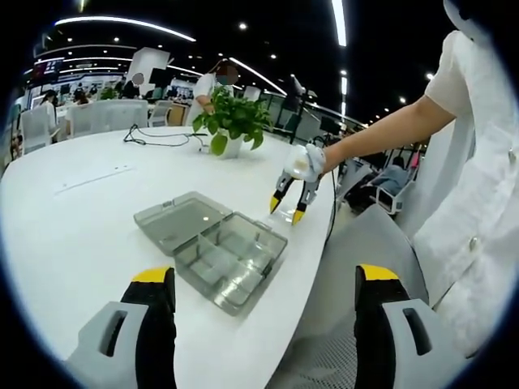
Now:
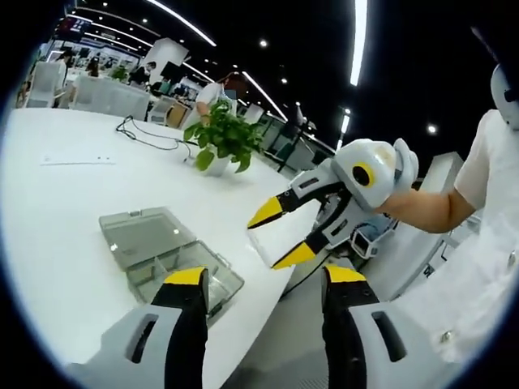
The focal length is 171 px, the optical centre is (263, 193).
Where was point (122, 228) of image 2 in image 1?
[159, 219]
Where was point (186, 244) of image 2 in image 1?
[225, 217]
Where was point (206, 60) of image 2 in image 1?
[190, 56]
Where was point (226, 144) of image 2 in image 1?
[236, 125]
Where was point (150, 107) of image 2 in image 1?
[149, 114]
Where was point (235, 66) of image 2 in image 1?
[221, 54]
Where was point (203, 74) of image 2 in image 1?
[191, 71]
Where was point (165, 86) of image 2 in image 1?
[157, 92]
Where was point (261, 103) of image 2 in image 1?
[256, 83]
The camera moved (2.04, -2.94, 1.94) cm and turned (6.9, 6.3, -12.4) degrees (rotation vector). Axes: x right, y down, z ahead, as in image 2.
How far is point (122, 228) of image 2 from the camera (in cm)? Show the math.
Same point in image 1: (159, 219)
Lens distortion: too large to triangulate
Estimated depth ≈ 21.6 cm
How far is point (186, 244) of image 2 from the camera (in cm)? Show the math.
Same point in image 1: (225, 217)
Lens distortion: too large to triangulate
Estimated depth ≈ 27.4 cm
